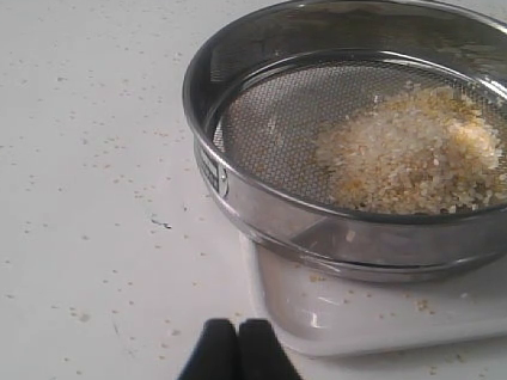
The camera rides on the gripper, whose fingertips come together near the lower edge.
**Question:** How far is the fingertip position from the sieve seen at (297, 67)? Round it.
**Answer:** 31 centimetres

